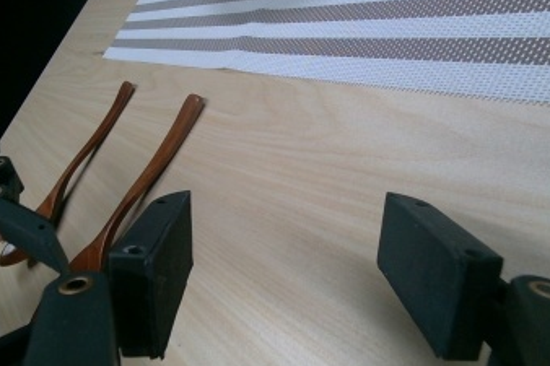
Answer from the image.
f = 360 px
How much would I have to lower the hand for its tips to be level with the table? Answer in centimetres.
4.1
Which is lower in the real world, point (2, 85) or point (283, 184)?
point (283, 184)
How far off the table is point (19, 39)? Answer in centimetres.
4.0
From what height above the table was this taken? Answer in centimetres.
13.0
